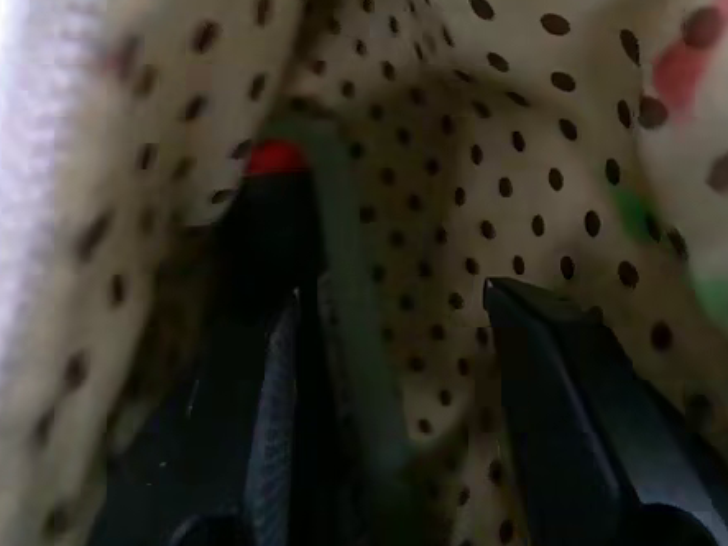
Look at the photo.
- Let me know the depth of the surface at [382, 245].
A: 0.244 m
B: 0.170 m
C: 0.119 m
D: 0.083 m
- C
- How far does the surface at [477, 439] lie from the point of view of this shot?
A: 0.108 m
B: 0.190 m
C: 0.331 m
D: 0.578 m
- A
- i need the depth for the surface at [495, 222]
A: 0.060 m
B: 0.110 m
C: 0.360 m
D: 0.199 m
- B
- Checking: how far is the surface at [477, 439] from the surface at [705, 217]?
A: 0.094 m
B: 0.058 m
C: 0.036 m
D: 0.022 m
- B
- is the surface at [303, 163] behind the surface at [15, 448] depth-wise
A: No
B: Yes
- B
- How far is the surface at [705, 217] from me, looking through this camera?
A: 0.062 m
B: 0.108 m
- A
- Tell me the distance from the viewpoint to the surface at [569, 73].
A: 0.179 m
B: 0.083 m
C: 0.038 m
D: 0.018 m
- B
- Distance of the surface at [382, 245] relative to the surface at [495, 222]?
A: 0.011 m
B: 0.021 m
C: 0.006 m
- B
